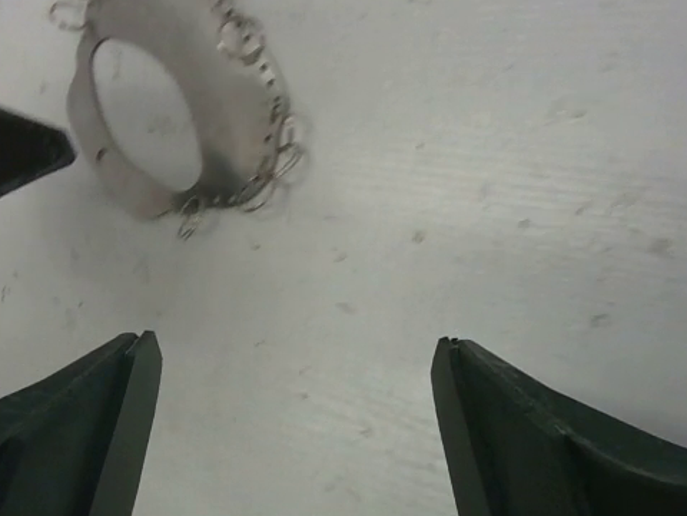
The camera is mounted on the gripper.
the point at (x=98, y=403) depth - 0.106 m.
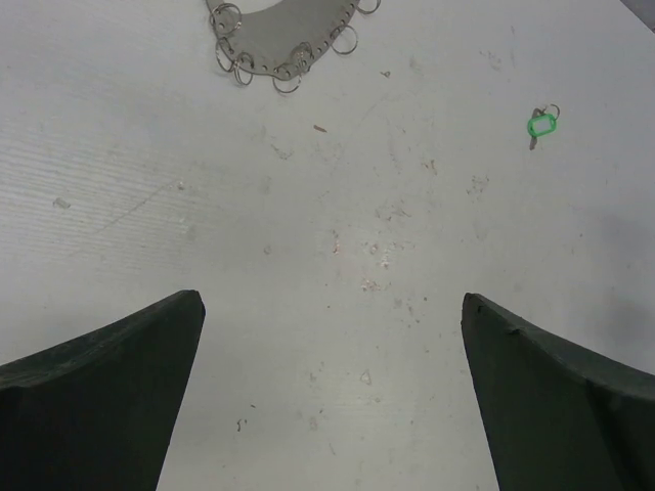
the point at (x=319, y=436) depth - 0.357 m.
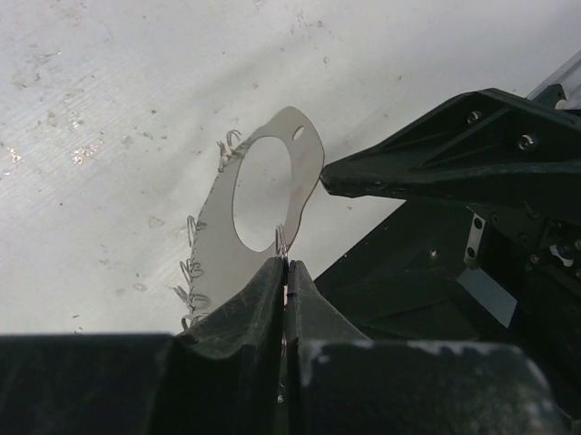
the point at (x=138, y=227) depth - 0.344 m.
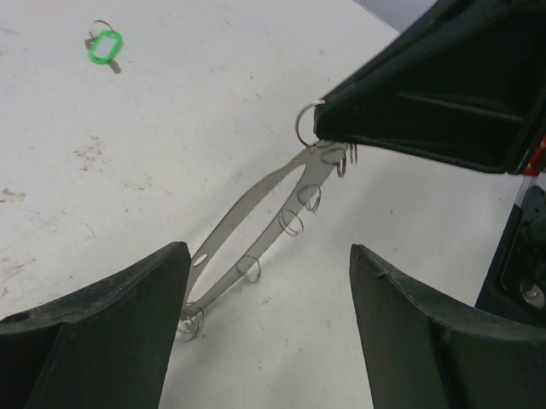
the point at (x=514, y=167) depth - 0.145 m.
